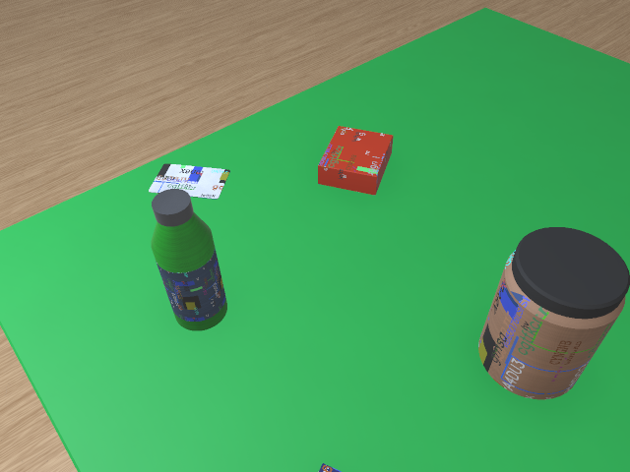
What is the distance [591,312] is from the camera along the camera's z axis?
0.367 metres

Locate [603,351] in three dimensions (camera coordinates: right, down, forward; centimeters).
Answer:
(25.6, 10.2, 48.5)

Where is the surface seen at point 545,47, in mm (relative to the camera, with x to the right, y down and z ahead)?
(367, -300, 872)

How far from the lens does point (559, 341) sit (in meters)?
0.389

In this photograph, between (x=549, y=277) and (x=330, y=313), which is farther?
(x=330, y=313)

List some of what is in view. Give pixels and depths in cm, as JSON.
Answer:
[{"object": "bottle", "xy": [187, 262], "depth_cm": 44.1}, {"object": "jar", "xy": [552, 311], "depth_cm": 37.6}]

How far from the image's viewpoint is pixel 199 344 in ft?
1.634

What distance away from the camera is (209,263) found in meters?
0.459

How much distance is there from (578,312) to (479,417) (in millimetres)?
130

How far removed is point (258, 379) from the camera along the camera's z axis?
0.473 meters

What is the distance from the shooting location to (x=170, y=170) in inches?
26.47

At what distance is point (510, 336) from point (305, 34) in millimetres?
2400

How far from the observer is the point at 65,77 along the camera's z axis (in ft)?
7.703

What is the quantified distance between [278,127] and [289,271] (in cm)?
25.5

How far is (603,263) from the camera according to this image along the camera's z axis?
1.280ft

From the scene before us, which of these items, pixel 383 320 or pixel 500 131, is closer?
pixel 383 320

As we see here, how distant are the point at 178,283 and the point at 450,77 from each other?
550 mm

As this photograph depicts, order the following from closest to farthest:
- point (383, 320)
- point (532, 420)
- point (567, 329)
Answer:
point (567, 329), point (532, 420), point (383, 320)
